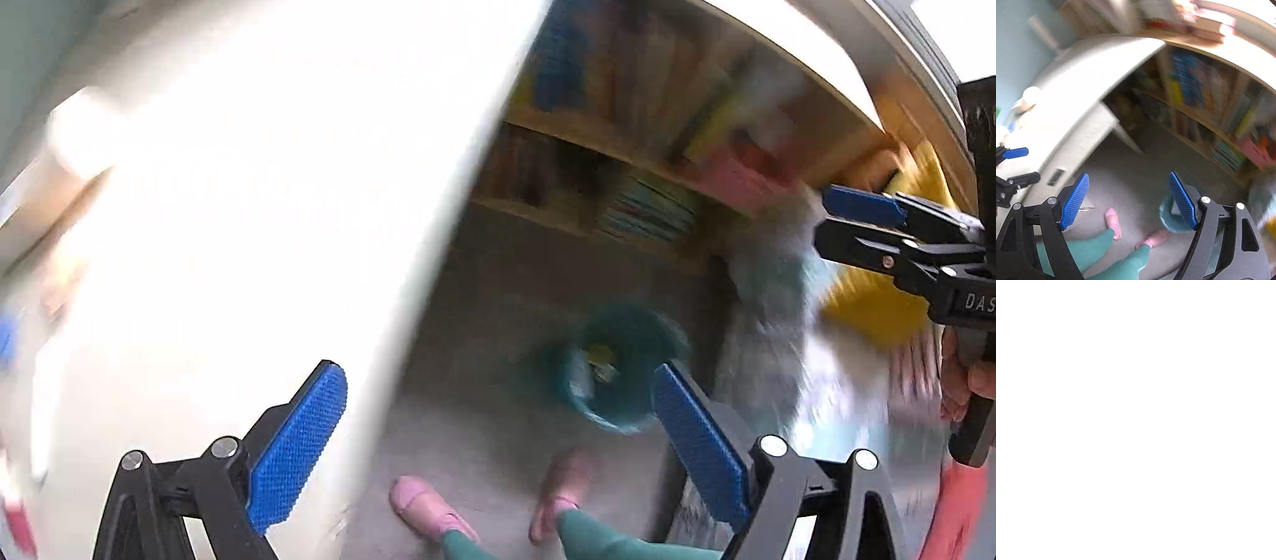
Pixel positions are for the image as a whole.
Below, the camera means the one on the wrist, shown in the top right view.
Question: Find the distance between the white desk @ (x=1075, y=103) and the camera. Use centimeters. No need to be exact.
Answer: It's roughly 29 centimeters from the lens.

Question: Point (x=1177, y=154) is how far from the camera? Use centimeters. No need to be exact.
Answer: It's about 93 centimeters away.

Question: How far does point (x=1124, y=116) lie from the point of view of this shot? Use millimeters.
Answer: 813 millimeters from the camera.

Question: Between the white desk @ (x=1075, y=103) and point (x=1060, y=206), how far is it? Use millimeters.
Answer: Straight line: 276 millimeters.

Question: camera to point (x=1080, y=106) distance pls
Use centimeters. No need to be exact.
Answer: Somewhere near 28 centimeters.

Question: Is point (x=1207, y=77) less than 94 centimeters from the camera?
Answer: Yes.

